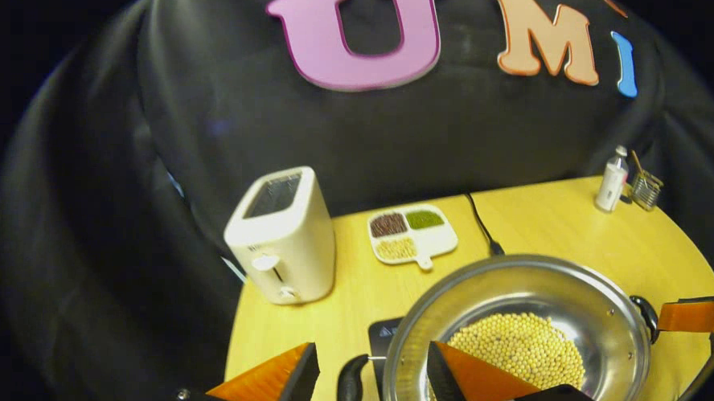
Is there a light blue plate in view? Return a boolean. False
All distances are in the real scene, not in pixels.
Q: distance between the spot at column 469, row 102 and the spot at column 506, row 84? 9.9 centimetres
